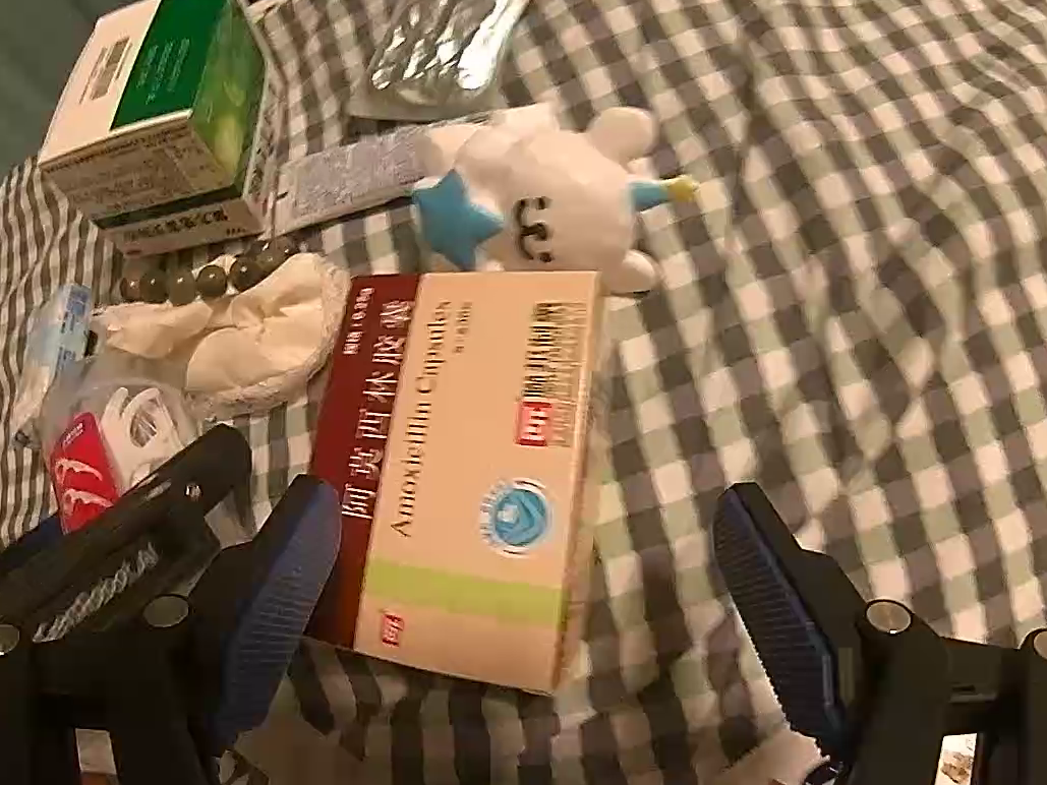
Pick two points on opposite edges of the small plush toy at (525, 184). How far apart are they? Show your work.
Physical span ≈ 6.1 cm
Endpoints: (427, 170), (657, 204)
Span in pixels = √((657 − 427)² + (204 − 170)²) = 232 px
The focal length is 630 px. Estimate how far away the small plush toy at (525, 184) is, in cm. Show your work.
Distance from the camera = focal length × physical span / span in pixels = 630 × 6.1 / 232 = 16.6 cm
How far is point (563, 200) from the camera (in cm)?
15.0
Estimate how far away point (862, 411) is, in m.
0.14
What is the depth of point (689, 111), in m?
0.19
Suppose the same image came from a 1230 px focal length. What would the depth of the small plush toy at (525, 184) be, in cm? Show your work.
Distance from the camera = focal length × physical span / span in pixels = 1230 × 6.1 / 232 = 32.3 cm
